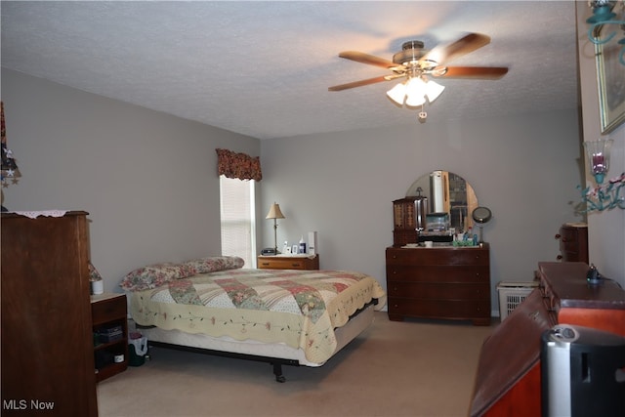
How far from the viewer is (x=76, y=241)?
2.14 metres

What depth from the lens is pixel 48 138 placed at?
3.48 meters

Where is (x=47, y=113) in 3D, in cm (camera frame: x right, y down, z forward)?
(-219, -78, 347)

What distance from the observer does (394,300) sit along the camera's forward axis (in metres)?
5.15

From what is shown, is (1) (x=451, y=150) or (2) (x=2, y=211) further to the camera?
(1) (x=451, y=150)

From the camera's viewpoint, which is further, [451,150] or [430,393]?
[451,150]

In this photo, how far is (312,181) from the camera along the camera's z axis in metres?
6.18

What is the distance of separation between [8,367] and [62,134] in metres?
2.15

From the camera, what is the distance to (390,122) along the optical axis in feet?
17.8

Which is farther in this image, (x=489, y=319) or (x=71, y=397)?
(x=489, y=319)

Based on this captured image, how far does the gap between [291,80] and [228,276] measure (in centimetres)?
203

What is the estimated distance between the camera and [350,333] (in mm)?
3795

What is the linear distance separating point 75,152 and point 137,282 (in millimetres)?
1286

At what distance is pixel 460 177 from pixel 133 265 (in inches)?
157

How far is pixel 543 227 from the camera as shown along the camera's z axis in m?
5.07

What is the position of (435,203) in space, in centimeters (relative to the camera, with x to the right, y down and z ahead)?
(160, -6, 548)

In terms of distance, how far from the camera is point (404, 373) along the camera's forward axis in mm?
3436

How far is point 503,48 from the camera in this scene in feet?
9.87

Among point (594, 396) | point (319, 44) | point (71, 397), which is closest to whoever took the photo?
point (594, 396)

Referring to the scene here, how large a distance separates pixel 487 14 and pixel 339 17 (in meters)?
0.87

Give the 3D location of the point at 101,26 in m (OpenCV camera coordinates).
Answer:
(-1.26, -1.08, 2.51)

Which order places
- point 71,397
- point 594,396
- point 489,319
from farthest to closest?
point 489,319 → point 71,397 → point 594,396

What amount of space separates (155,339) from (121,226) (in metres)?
1.15
